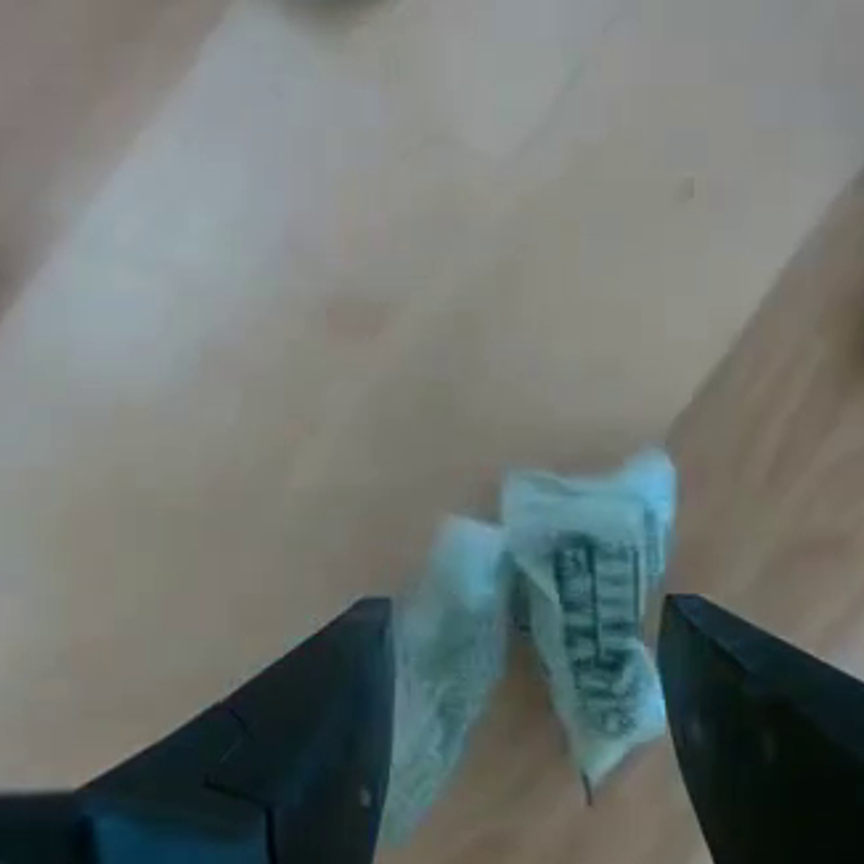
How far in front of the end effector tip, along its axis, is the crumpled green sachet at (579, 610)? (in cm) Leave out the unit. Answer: 1.1
